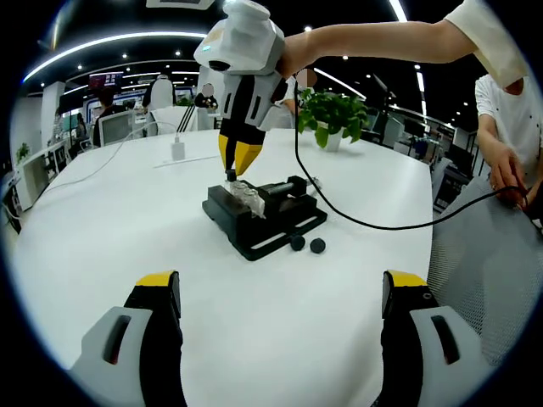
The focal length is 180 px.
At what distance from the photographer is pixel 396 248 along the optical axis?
0.22 m

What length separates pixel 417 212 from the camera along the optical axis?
343 millimetres

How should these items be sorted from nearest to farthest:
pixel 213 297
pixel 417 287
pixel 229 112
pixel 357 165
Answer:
pixel 417 287 < pixel 213 297 < pixel 229 112 < pixel 357 165

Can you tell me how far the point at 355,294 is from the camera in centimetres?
15.3

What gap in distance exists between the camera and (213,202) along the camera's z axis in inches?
8.63

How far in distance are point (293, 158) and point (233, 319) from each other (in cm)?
52.3

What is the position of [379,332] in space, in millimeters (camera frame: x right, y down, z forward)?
(94, 124, 110)

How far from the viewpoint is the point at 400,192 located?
44.2 centimetres

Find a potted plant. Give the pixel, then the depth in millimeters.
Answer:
[330, 114], 686 millimeters

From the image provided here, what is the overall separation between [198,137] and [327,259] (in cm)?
81.0

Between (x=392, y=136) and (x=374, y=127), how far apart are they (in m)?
3.51

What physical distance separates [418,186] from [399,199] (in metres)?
0.28

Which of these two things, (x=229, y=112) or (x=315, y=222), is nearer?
(x=229, y=112)

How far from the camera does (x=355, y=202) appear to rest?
0.34 meters

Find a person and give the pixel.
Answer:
(501, 127)

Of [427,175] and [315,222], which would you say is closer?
[315,222]

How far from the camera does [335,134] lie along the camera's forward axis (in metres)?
0.73

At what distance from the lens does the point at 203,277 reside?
0.15 meters

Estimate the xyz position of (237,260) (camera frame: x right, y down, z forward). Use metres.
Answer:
(-0.044, 0.068, 0.182)
